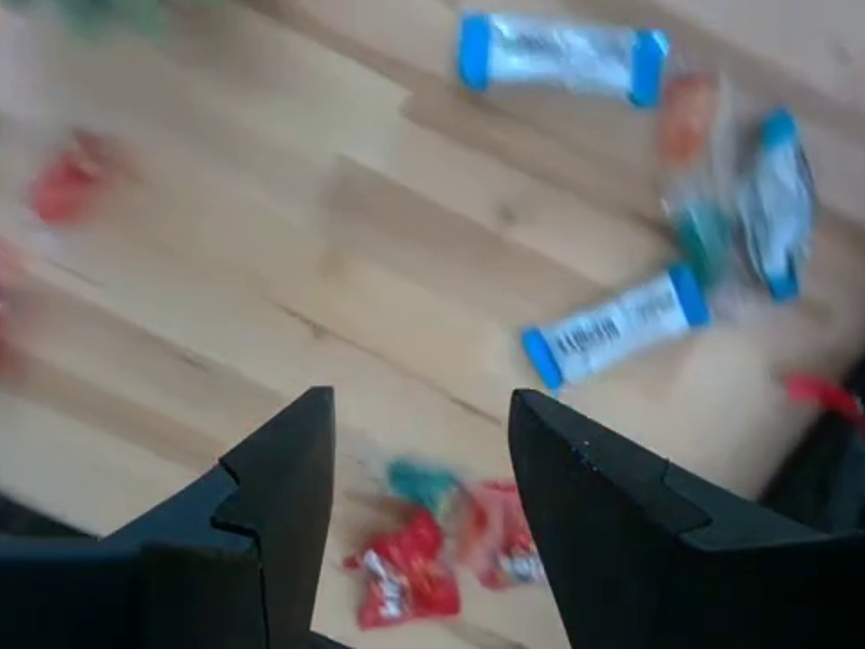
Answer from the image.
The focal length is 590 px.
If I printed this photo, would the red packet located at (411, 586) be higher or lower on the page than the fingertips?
Lower
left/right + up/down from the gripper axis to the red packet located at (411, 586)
0.3 inches right / 8.4 inches down
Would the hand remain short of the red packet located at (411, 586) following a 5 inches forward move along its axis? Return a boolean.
True
